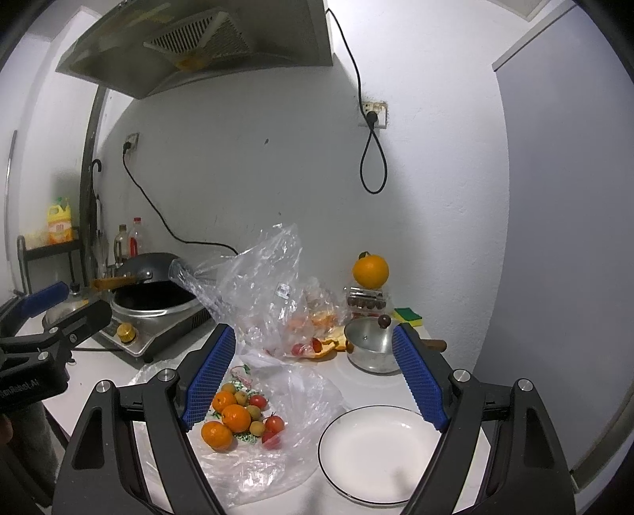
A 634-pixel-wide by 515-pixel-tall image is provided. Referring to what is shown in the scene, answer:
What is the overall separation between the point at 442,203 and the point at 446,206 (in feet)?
0.055

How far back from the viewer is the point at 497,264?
0.678 m

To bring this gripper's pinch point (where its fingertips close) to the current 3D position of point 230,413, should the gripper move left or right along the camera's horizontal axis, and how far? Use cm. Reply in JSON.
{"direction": "left", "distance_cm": 11.9}

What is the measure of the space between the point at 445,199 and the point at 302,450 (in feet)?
2.453

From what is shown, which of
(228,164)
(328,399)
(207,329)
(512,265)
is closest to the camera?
(328,399)

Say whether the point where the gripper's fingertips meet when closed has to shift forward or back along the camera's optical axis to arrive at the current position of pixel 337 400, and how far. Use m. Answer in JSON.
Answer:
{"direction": "forward", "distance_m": 0.181}

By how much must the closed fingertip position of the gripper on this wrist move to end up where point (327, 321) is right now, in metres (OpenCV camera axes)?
(0.033, 0.117, 0.460)

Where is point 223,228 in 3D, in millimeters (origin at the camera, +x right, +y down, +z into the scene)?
(-305, -103, 786)

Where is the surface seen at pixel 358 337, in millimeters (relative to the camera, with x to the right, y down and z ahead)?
(102, 177, 525)

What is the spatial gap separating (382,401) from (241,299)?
0.344 m

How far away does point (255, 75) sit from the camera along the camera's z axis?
0.671m

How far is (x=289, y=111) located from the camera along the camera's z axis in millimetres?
687

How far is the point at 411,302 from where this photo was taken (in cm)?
74.5

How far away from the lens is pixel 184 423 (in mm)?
57

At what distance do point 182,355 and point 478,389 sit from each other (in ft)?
1.825

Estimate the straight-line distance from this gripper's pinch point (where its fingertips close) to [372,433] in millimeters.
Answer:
290

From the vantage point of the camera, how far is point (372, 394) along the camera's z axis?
1.288 feet

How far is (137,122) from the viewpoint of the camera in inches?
29.76

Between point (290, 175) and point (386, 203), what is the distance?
30.5 centimetres

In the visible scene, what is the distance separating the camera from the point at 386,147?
0.671m

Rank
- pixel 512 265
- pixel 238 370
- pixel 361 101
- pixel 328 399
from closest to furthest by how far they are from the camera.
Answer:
pixel 328 399 < pixel 238 370 < pixel 512 265 < pixel 361 101

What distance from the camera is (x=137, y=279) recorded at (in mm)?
516

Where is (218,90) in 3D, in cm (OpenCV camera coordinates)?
(-35.3, -62.6, 69.6)

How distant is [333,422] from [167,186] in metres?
0.920

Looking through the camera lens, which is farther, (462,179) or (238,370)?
(462,179)

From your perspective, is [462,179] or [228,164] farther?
[228,164]

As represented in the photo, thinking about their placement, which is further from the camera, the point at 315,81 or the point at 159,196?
the point at 159,196
